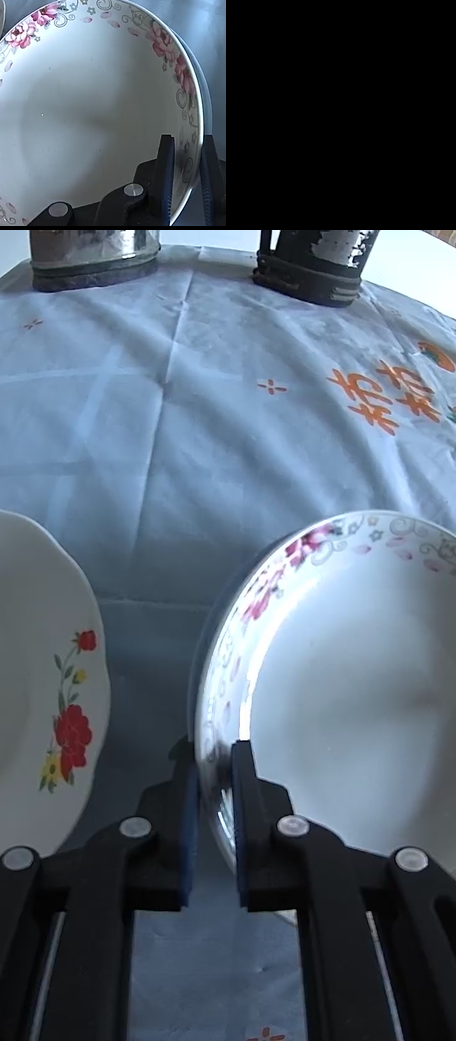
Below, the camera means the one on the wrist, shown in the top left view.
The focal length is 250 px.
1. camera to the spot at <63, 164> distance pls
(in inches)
around 6.6 inches
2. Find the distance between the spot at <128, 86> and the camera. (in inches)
around 6.4 inches
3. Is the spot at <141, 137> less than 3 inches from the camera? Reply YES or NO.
NO
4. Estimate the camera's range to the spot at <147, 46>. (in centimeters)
around 15.4 centimeters
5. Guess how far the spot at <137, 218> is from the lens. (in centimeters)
around 7.4 centimeters
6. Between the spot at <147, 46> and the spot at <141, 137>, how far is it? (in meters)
around 0.059 meters
